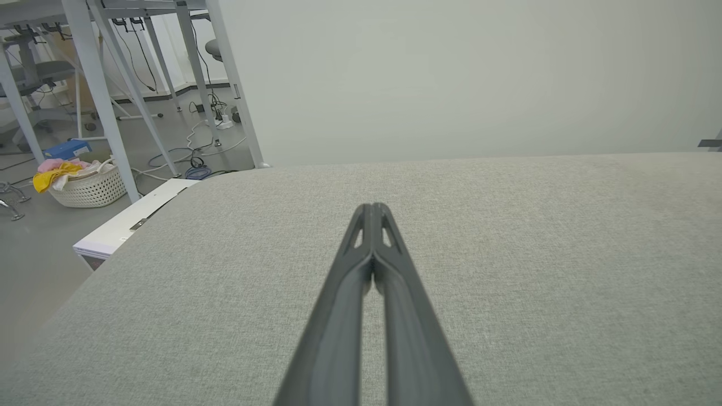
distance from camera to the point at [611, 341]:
0.201 metres
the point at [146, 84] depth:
2.314 metres
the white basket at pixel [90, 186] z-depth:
1.080 metres
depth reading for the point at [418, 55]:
0.593 metres
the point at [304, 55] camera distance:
0.613 metres
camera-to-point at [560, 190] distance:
0.359 metres
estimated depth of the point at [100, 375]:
0.211 metres
